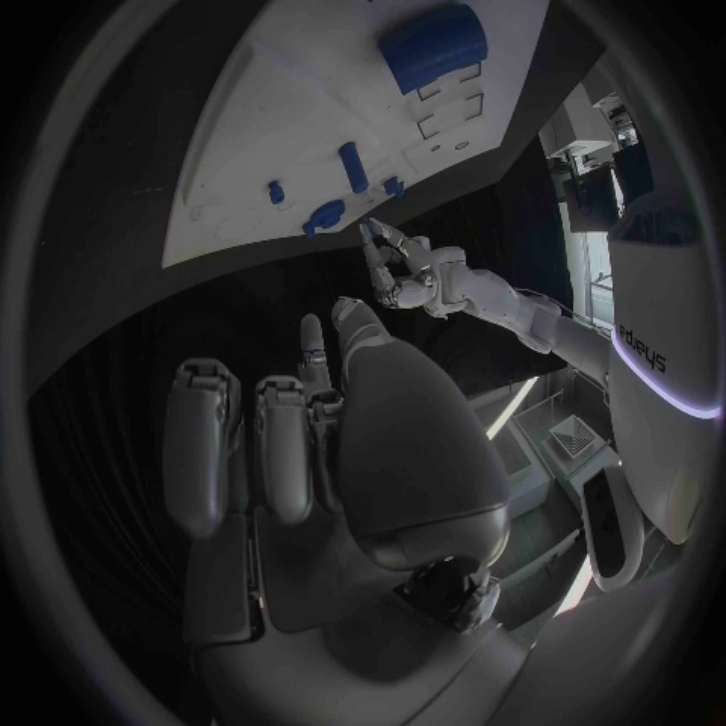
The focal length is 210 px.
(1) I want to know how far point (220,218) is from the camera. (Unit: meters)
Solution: Approximately 0.16 m.
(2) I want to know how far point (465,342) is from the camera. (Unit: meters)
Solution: Approximately 1.34 m.
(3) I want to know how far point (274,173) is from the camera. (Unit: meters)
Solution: Approximately 0.13 m.
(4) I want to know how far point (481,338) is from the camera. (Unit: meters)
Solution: Approximately 1.32 m.
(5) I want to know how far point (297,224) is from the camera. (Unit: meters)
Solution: Approximately 0.29 m.
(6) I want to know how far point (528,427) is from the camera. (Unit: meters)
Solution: Approximately 2.13 m.
